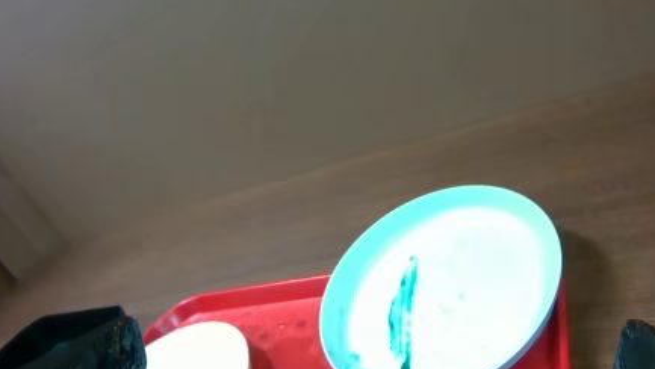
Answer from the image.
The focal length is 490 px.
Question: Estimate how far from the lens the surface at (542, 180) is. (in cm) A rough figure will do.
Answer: About 44 cm

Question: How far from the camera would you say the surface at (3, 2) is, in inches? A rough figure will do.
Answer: About 29 in

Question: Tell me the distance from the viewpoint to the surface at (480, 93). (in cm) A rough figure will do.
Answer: About 59 cm

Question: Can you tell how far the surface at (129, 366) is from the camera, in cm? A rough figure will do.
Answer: About 10 cm

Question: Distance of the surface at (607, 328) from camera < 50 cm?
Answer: Yes

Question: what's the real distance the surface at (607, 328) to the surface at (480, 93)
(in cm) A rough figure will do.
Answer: About 37 cm

